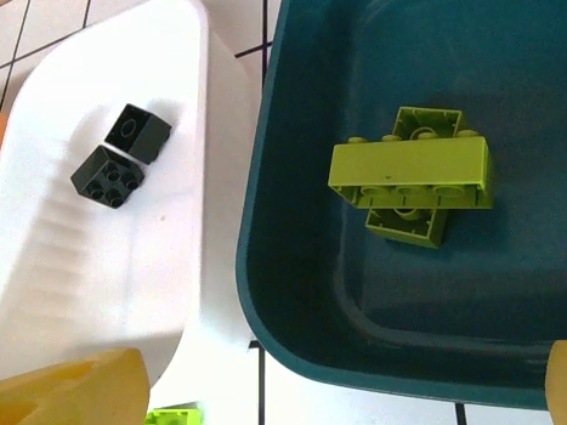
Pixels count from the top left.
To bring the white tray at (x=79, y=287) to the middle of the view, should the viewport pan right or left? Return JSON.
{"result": "left"}
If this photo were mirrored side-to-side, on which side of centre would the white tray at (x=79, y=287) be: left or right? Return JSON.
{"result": "right"}
